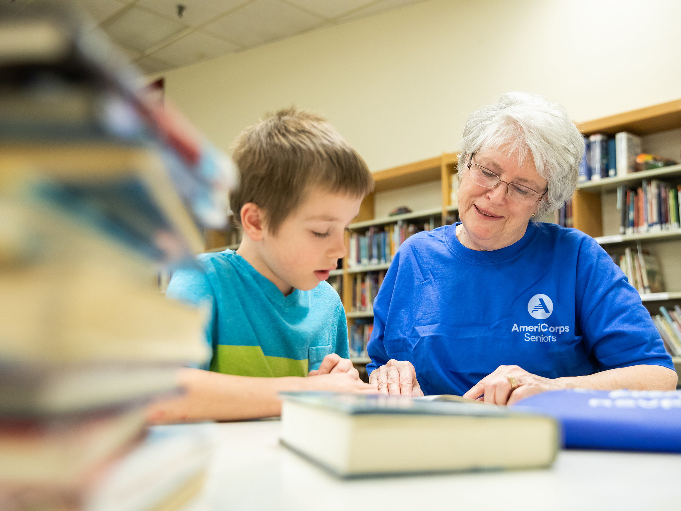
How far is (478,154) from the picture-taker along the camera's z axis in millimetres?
1435

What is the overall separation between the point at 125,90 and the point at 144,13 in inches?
215

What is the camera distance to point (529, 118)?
1343mm

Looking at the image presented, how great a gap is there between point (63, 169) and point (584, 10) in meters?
4.49

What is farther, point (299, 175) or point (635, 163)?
point (635, 163)

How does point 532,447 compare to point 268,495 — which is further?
point 532,447

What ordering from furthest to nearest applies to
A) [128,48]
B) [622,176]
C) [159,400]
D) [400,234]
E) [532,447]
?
[128,48] → [400,234] → [622,176] → [532,447] → [159,400]

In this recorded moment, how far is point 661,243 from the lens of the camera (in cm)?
334

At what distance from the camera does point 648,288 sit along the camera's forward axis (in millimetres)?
3189

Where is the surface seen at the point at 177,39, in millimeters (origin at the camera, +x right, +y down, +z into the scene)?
(-1630, -2171, 5490)

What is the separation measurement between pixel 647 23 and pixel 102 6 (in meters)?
4.40

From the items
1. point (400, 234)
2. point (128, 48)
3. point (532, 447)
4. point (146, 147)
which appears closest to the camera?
point (146, 147)

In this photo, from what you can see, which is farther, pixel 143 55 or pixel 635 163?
pixel 143 55

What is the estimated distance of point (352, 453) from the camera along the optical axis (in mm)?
393

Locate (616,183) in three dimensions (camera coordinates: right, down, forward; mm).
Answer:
(1720, -448, 3335)

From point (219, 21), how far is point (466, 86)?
2.45m

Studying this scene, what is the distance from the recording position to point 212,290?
108 cm

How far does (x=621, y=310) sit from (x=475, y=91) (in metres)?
3.41

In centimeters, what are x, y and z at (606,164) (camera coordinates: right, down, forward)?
(169, -57, 339)

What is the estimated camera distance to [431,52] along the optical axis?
462 centimetres

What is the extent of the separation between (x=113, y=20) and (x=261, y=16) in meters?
1.37

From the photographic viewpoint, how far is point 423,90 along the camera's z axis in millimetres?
4653

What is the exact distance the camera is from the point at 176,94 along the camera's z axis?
6.23 m
